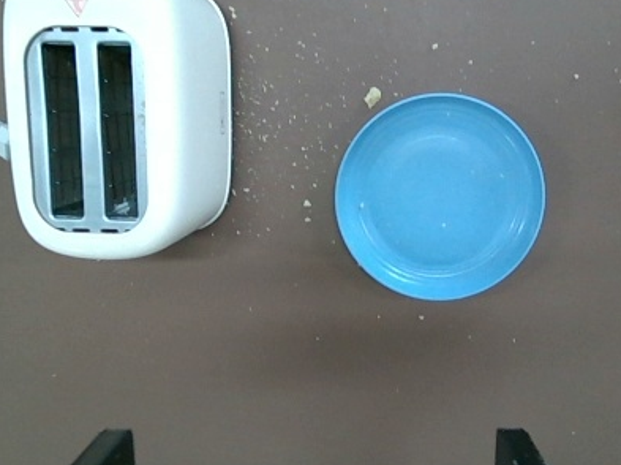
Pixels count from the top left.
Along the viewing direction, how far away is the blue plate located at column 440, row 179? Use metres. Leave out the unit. 0.594
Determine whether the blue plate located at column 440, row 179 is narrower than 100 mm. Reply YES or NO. NO.
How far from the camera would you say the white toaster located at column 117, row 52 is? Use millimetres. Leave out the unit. 465
